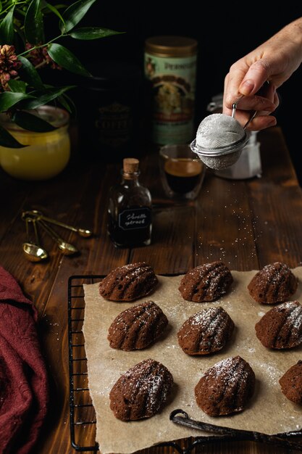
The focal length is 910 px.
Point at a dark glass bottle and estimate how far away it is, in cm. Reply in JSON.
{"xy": [129, 209], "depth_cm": 118.9}
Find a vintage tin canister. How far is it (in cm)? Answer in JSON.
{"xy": [172, 88], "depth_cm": 142.9}
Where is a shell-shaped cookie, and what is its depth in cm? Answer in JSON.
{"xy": [141, 391], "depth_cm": 94.5}
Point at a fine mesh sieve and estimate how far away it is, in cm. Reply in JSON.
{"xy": [221, 139], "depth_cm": 99.6}
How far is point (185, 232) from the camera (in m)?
1.255
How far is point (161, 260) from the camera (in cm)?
119.4
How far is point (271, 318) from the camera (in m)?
1.033
